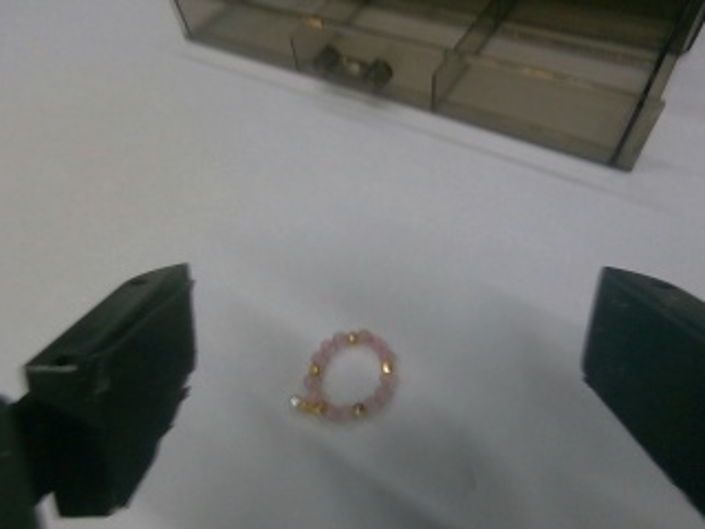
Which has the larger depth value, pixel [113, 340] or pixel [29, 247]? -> pixel [29, 247]
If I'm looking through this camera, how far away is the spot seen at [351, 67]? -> 207 mm
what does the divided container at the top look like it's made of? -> It looks like smoky, see-through plastic.
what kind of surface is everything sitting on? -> It's a plain, smooth white surface, probably a tabletop.
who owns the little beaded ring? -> Can't tell from the photo.
